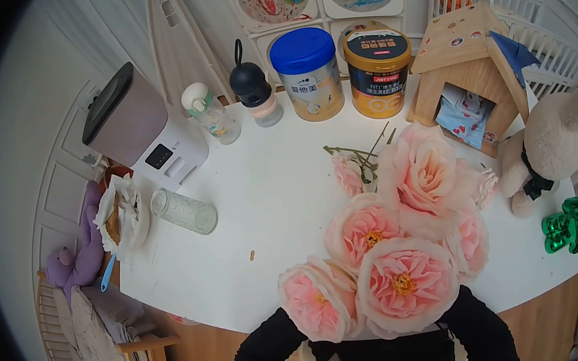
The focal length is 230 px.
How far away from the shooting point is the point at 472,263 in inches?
5.27

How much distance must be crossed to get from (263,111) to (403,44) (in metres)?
0.334

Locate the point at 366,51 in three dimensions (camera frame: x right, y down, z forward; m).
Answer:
(0.128, -0.231, 0.332)

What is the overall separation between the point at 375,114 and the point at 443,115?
154mm

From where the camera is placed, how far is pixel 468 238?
0.473ft

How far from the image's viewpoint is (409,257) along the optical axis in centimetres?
14.5

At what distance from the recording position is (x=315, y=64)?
362mm

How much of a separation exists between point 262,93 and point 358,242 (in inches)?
15.54

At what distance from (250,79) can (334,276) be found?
1.368 feet

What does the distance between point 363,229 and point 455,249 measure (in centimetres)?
9.1

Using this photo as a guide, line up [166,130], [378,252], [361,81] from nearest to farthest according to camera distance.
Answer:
1. [378,252]
2. [361,81]
3. [166,130]

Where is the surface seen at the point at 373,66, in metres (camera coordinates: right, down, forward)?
(0.137, -0.197, 0.325)

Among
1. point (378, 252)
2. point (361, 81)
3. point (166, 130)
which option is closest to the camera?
point (378, 252)

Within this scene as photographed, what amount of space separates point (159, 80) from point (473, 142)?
1805 mm

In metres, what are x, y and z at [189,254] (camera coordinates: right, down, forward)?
(-0.253, 0.178, 0.497)

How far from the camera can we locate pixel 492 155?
13.02 inches

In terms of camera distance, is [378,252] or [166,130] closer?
[378,252]

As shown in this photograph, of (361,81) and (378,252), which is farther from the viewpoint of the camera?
(361,81)

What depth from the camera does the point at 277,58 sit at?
1.225 feet

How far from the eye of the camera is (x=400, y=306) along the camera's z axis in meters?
0.135

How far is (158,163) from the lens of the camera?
0.486 m

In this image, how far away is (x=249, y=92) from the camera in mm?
456

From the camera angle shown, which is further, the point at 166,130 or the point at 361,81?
the point at 166,130
